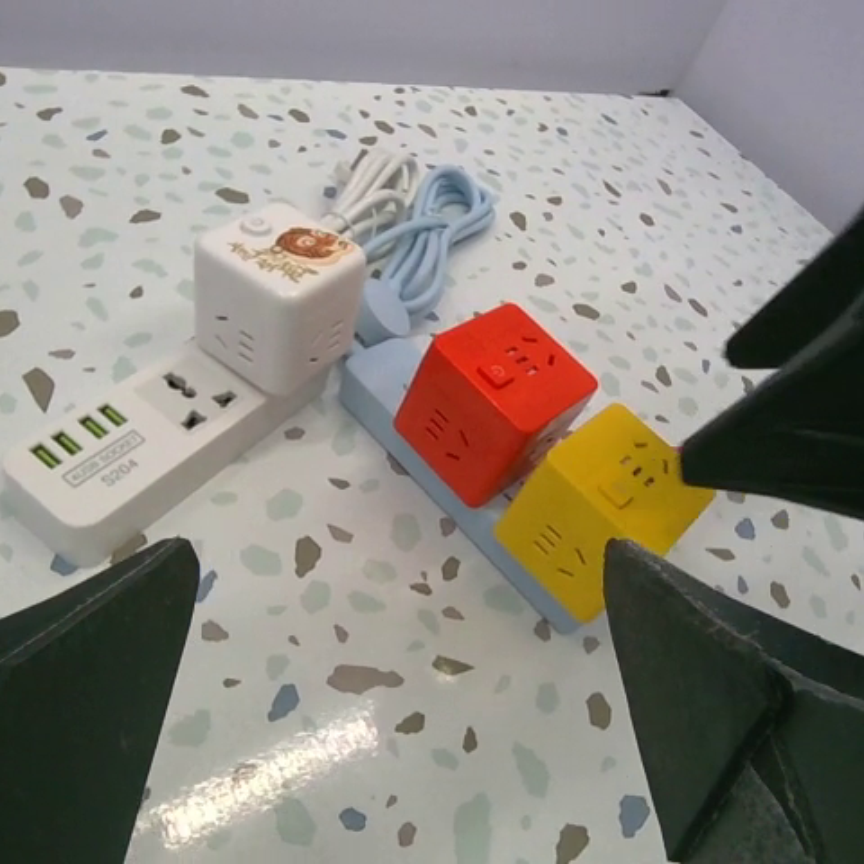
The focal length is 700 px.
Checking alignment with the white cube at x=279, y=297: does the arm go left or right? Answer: left
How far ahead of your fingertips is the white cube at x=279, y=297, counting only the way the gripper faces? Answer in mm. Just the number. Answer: 146
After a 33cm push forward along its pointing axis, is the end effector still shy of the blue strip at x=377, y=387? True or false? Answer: false
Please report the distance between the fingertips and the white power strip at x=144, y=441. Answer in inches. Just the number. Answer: 7.1
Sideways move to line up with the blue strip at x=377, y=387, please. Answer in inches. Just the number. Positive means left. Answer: +0.8
